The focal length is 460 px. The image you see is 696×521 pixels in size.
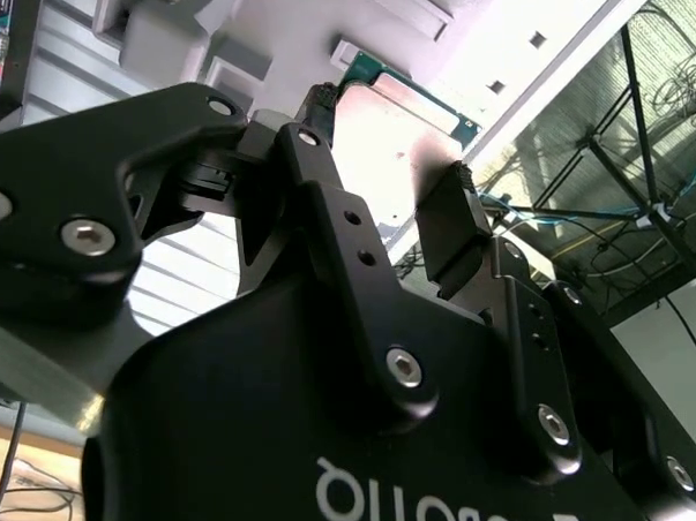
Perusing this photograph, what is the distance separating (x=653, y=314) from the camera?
1168mm

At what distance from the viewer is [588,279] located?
1569 millimetres

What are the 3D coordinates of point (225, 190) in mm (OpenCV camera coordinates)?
(-29, -17, 110)

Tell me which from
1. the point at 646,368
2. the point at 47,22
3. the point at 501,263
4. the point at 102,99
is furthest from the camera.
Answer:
the point at 646,368

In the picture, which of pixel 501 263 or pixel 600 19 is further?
pixel 600 19

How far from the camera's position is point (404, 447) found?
0.221 feet

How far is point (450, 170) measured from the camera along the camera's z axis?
15.6 cm

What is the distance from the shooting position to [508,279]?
0.110m

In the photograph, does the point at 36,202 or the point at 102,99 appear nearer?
the point at 36,202

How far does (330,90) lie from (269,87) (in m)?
0.206

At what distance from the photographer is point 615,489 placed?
0.084 metres

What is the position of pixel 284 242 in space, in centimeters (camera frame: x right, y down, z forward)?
(-1.3, -0.4, 9.8)

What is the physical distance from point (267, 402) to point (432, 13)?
289mm

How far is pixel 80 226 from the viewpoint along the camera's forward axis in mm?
65

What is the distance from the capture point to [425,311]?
0.092 metres

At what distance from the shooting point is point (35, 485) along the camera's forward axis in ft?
3.446

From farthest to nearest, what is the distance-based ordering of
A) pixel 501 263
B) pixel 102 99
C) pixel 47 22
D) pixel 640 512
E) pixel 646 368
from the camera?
pixel 646 368, pixel 102 99, pixel 47 22, pixel 501 263, pixel 640 512

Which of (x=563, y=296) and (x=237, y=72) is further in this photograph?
(x=237, y=72)

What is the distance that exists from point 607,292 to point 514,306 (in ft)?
5.732

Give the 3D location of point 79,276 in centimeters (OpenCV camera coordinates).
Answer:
(-3.5, 0.2, 6.0)

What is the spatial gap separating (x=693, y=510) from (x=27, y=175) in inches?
4.95

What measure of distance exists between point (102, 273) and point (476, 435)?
0.204 feet

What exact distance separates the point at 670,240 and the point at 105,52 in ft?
3.639
